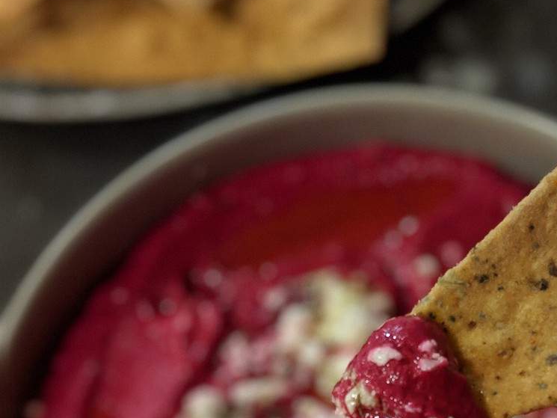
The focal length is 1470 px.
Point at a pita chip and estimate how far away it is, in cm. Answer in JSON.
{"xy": [315, 18], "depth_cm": 34.0}
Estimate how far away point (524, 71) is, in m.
0.365
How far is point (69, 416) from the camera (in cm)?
34.4
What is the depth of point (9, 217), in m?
0.364
